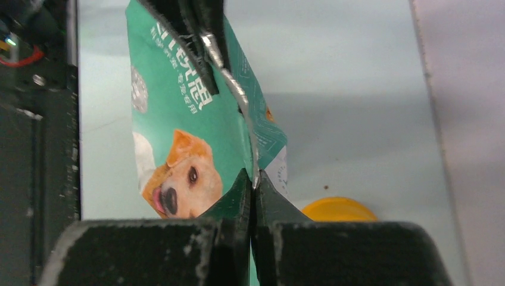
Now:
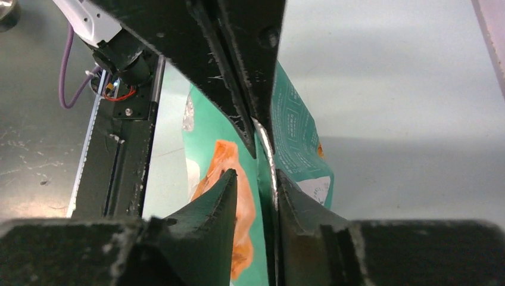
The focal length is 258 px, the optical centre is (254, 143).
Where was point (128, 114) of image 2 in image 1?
[39, 82]
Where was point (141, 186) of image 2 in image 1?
[74, 167]
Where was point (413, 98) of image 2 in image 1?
[349, 54]
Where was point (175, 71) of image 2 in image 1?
[93, 25]
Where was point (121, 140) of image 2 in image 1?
[35, 115]
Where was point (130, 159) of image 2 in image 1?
[53, 138]
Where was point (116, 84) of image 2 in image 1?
[11, 43]
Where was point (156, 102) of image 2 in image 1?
[75, 65]
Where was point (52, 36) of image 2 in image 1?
out of view
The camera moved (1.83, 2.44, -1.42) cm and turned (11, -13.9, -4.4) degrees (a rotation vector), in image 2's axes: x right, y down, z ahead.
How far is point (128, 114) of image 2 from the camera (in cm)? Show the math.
In image 1: (39, 82)
Lens distortion: small
Corrected for the turn = (39, 82) rotated by (-11, 13.9, 4.4) degrees = (135, 126)
Parallax in y = 126 - 114 = 12 px
Pixels from centre = 126 - 143 = -17 px
Depth = (focal length * move down - pixels from centre * move ahead) / parallax = (258 * 2.44 - (-17) * (-1.42)) / 12 = (629.52 - 24.14) / 12 = 605.38 / 12 = 50.4 cm
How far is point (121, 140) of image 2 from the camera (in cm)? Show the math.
In image 1: (35, 115)
Lens distortion: small
Corrected for the turn = (35, 115) rotated by (-11, 13.9, 4.4) degrees = (127, 153)
Parallax in y = 153 - 140 = 13 px
Pixels from centre = 153 - 143 = 10 px
Depth = (focal length * move down - pixels from centre * move ahead) / parallax = (258 * 2.44 - 10 * (-1.42)) / 13 = (629.52 - (-14.2)) / 13 = 643.72 / 13 = 49.5 cm
